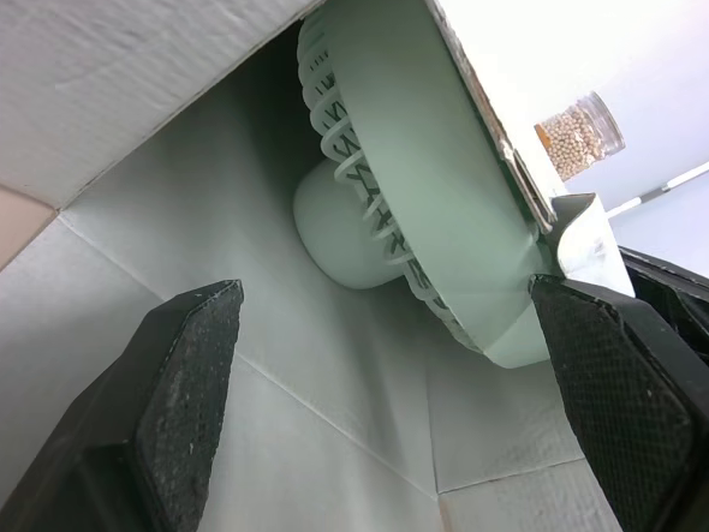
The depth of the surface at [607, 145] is 0.403 m.
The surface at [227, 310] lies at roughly 0.092 m from the camera.
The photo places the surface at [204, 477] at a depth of 0.075 m.
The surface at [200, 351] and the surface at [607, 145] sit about 0.424 m from each other.
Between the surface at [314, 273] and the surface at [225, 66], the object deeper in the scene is the surface at [314, 273].
